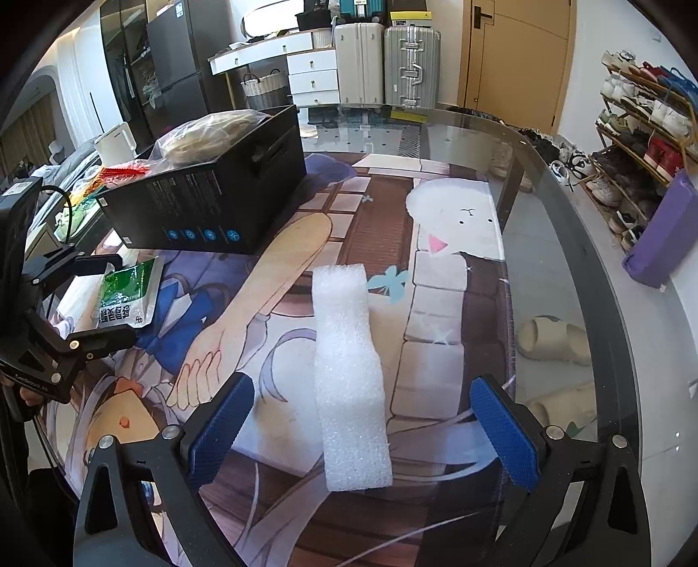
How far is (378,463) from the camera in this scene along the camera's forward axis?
0.08 metres

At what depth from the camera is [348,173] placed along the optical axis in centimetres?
23.4

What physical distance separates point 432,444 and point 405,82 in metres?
1.84

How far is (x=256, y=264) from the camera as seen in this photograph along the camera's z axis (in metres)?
0.17

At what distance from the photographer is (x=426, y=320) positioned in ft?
0.46

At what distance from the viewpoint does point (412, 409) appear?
0.11 meters

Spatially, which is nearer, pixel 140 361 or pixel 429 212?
pixel 140 361

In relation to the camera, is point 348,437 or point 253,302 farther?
point 253,302

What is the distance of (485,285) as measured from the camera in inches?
5.96

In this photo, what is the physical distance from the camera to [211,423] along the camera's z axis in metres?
0.07

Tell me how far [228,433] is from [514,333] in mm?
147

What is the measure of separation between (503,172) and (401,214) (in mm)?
179

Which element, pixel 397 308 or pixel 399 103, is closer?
pixel 397 308

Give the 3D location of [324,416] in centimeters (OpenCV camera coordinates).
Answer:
(-1.3, 3.8, 8.3)

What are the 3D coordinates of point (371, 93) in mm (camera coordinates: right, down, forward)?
(56, -1367, 1362)

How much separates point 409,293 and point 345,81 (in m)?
1.85

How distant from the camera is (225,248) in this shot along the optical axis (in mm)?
171

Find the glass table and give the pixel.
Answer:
(566, 244)
